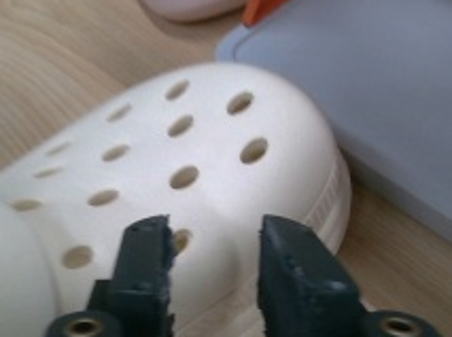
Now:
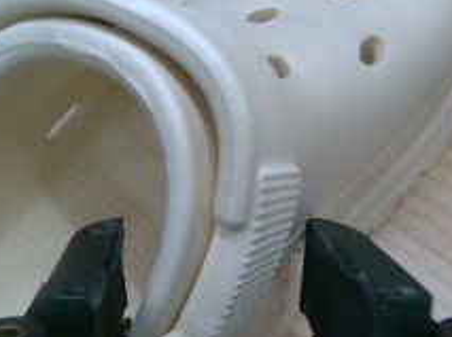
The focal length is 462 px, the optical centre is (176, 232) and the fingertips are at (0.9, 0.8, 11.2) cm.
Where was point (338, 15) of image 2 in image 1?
[165, 206]
